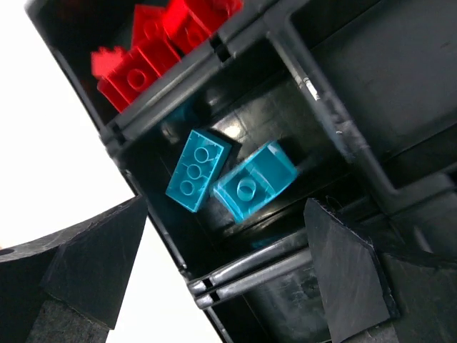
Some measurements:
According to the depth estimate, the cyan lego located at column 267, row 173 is 20.1 centimeters from the camera.
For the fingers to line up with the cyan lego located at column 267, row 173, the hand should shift 2.9 centimeters right.
